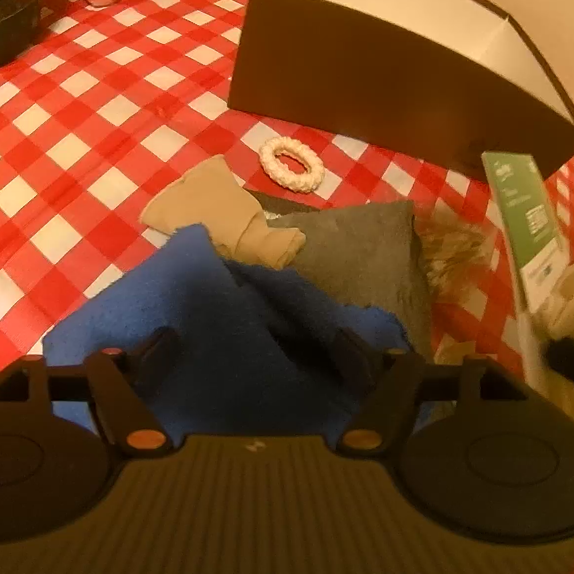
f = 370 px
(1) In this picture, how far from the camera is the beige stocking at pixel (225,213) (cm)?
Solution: 20.6 centimetres
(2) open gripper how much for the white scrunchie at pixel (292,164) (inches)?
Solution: 2.1 inches
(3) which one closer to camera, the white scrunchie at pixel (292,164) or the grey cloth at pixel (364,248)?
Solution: the grey cloth
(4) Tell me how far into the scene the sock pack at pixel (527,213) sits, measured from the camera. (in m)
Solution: 0.139 metres
